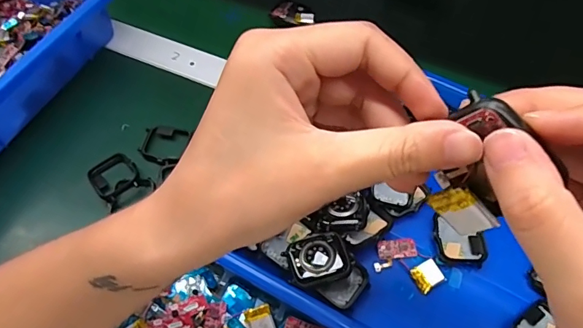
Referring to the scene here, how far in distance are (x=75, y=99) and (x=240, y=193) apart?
47.0cm

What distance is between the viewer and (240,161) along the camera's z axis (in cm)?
14.9

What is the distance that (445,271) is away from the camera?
334 mm

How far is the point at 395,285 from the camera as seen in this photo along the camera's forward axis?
1.092 feet

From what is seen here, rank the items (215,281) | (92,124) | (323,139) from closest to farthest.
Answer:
(323,139) → (215,281) → (92,124)

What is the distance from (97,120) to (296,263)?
404 millimetres

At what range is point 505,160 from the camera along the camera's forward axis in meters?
0.140

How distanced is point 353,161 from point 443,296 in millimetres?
222

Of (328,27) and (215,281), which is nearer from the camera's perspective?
(328,27)

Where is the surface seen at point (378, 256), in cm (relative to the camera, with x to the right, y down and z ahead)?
(6.6, 7.0, 34.1)

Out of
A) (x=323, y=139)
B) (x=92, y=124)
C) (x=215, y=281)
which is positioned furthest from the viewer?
(x=92, y=124)

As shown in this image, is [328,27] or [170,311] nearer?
[328,27]

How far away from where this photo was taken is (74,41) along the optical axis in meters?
0.426

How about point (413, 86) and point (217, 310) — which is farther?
point (217, 310)

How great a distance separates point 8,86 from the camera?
1.229 feet

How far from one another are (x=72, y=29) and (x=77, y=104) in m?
0.152

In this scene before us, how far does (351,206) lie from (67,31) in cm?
30.3

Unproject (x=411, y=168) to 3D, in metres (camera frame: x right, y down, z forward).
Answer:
(0.040, 0.002, 0.151)

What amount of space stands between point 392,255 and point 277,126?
225 mm

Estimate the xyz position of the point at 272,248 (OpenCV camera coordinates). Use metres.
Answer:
(-0.014, 0.061, 0.325)

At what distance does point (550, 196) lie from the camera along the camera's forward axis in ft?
0.426

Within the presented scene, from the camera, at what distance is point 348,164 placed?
0.488 feet

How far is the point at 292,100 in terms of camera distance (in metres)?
0.155
